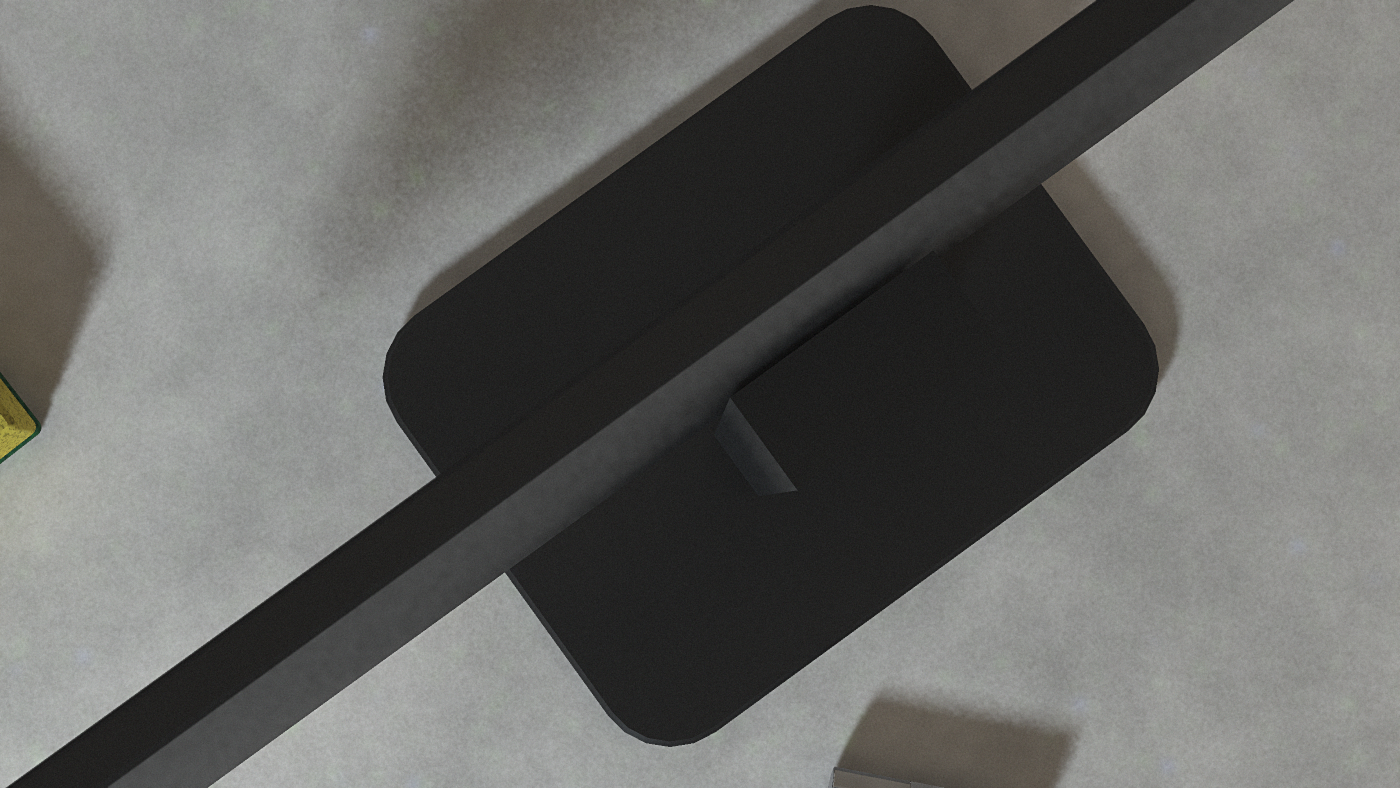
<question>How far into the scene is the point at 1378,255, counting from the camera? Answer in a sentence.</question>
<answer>The range from the camera to the point at 1378,255 is 31.9 inches.</answer>
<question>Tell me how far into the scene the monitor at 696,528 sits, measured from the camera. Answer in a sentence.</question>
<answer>From where the picture was taken, the monitor at 696,528 is about 31.2 inches away.</answer>
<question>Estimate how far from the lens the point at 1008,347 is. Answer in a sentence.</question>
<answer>The photo places the point at 1008,347 at a depth of 31.4 inches.</answer>
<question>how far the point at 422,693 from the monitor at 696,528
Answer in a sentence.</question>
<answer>The estimated distance from the monitor at 696,528 to the point at 422,693 is 4.2 inches.</answer>
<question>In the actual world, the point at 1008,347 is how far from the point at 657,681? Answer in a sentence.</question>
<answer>The direct distance between the point at 1008,347 and the point at 657,681 works out to 6.3 inches.</answer>
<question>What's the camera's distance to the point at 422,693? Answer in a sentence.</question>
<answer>Judging by eye, the point at 422,693 is 31.5 inches from the camera.</answer>
